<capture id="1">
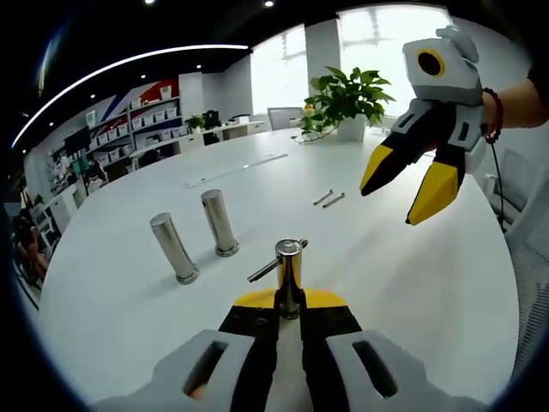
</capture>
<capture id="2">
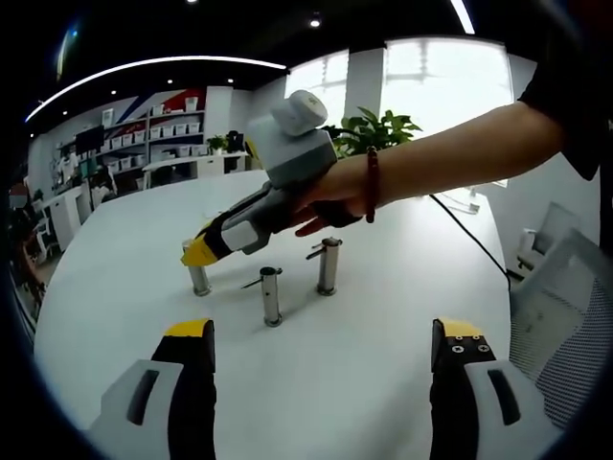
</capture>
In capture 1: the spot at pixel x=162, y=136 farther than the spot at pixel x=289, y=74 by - 103 cm
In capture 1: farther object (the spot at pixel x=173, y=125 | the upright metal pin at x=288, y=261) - the spot at pixel x=173, y=125
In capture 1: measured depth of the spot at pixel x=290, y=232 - 20 cm
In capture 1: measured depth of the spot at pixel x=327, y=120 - 68 cm
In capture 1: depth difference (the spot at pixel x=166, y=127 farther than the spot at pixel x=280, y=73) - 91 cm
